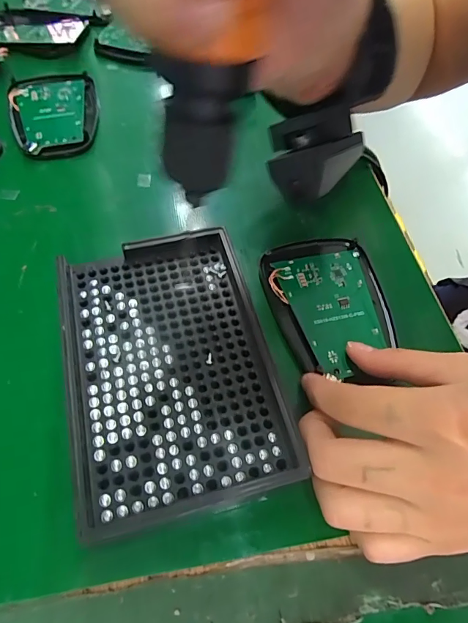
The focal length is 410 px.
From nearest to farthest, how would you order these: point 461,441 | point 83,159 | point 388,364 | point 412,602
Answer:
point 461,441 → point 412,602 → point 388,364 → point 83,159

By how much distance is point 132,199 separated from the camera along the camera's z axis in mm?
275

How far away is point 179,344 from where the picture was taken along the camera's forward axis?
199 mm

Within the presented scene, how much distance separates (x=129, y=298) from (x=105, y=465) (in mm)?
83

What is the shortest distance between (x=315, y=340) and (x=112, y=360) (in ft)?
0.33

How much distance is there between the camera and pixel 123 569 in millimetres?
162

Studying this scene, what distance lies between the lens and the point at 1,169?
0.922 feet

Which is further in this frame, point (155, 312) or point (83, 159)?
point (83, 159)

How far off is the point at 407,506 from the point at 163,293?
14.5 centimetres

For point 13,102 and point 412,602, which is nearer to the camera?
point 412,602

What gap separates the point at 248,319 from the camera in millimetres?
210

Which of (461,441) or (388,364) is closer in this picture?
(461,441)

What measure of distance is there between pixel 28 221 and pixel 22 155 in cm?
6.2

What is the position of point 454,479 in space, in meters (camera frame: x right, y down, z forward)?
(0.076, 0.058, 0.138)

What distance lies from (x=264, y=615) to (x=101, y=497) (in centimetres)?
7.6

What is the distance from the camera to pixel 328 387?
0.588 feet

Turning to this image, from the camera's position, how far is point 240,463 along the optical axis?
0.555 ft

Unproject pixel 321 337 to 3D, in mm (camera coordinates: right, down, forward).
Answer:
(45, 14, 213)

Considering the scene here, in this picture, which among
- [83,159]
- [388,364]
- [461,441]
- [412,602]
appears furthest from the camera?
[83,159]

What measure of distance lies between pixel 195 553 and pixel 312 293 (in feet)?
0.46

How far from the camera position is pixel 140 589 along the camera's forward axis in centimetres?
15.7

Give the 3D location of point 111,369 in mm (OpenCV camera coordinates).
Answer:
(-57, 27, 190)

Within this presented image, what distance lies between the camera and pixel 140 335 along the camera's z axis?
0.657 ft
